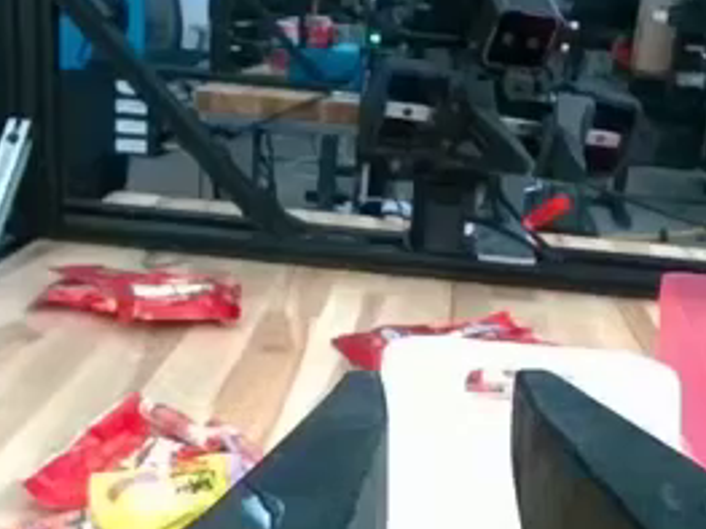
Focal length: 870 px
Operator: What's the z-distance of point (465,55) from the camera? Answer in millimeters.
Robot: ~599 millimeters
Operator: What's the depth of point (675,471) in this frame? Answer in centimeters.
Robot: ~7.6 centimeters
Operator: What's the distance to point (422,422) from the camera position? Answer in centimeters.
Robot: ~43.4 centimeters
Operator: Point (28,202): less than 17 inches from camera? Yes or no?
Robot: no
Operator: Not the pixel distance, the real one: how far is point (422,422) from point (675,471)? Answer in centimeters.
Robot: ~36.4 centimeters
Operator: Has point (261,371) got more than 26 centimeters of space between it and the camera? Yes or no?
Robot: yes
